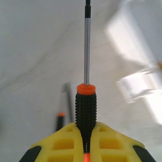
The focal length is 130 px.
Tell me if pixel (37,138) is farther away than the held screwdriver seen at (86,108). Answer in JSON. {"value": true}
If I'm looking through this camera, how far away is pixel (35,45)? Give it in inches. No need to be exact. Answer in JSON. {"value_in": 9}
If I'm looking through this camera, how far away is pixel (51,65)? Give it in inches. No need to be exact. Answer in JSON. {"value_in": 9}
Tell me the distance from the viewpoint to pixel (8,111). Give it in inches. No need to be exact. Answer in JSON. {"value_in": 8}
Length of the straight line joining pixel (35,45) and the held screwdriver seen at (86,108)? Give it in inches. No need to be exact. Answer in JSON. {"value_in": 7}
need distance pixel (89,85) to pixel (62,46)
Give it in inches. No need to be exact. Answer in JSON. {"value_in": 7}
